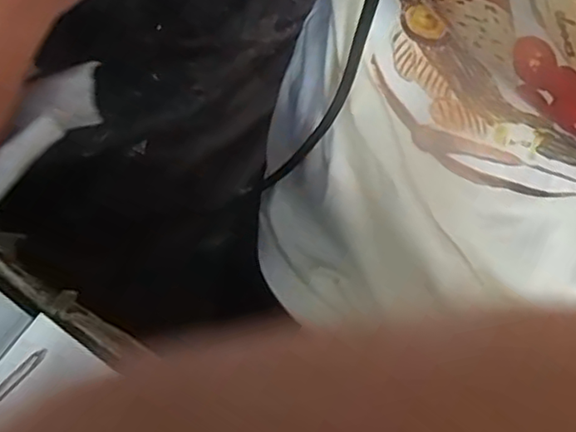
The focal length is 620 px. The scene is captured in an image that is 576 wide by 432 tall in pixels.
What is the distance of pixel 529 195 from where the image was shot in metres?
0.266

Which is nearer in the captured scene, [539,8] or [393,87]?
[539,8]

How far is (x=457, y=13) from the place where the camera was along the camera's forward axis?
211 mm

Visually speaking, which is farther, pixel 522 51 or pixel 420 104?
pixel 420 104

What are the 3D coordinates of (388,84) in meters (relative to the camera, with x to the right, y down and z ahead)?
(0.047, -0.061, 0.281)

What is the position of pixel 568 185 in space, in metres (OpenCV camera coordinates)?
(0.118, -0.013, 0.252)

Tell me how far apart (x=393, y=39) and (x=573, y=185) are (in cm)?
10.1

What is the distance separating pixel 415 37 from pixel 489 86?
39mm

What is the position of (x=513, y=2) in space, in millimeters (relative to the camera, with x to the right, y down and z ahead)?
(73, -69, 190)

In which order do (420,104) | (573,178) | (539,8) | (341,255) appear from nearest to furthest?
1. (539,8)
2. (573,178)
3. (420,104)
4. (341,255)

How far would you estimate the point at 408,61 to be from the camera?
0.896ft

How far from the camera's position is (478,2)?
7.88 inches

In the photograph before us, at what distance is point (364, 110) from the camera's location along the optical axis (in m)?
0.291

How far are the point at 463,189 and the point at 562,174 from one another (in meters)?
0.046

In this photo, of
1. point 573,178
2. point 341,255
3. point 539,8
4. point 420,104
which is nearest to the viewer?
point 539,8

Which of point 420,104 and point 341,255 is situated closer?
point 420,104

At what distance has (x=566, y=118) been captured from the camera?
20.0 cm

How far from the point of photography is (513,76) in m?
0.209

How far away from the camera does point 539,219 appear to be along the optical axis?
26.8 centimetres

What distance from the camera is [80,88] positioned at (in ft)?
0.551

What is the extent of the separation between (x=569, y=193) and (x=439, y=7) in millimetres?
100

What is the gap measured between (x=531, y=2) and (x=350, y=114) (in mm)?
121

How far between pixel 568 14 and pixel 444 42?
0.274 feet
